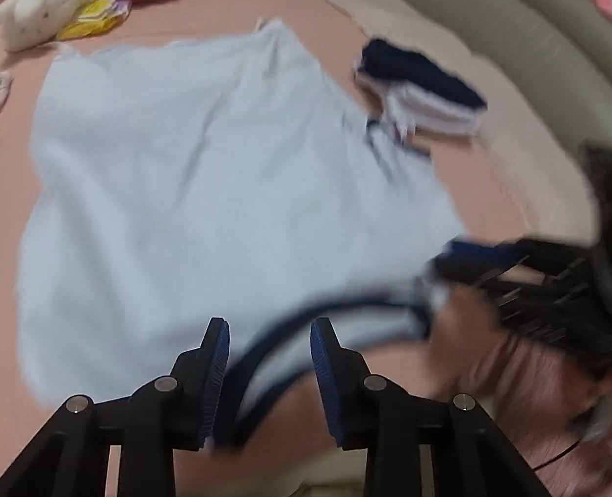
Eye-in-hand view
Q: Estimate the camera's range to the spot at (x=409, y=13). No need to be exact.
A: About 79 centimeters.
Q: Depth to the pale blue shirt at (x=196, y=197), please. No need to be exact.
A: About 22 centimeters.
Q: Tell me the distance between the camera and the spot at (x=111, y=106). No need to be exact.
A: About 24 centimeters.
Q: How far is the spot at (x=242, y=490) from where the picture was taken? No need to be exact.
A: About 15 centimeters.
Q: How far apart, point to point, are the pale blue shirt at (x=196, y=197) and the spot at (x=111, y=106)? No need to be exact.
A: About 16 centimeters.
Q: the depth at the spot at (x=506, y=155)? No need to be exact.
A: About 47 centimeters.
